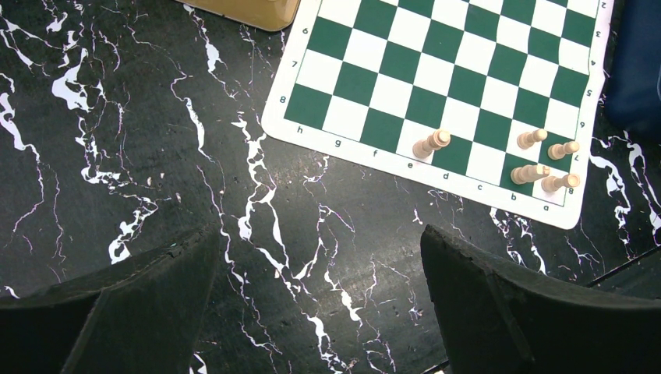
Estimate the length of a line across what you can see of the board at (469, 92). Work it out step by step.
Real size: about 33.7 cm
Edges: (282, 59), (595, 115)
Apparent size = sqrt((595 - 282)^2 + (115 - 59)^2) = 318 px
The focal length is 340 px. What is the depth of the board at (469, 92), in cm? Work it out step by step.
Depth = focal length * real size / apparent size = 340 * 33.7 / 318 = 36.0 cm
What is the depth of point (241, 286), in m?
0.292
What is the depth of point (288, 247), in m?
0.301
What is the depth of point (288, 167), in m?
0.309
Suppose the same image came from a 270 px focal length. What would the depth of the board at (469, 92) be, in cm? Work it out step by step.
Depth = focal length * real size / apparent size = 270 * 33.7 / 318 = 28.6 cm
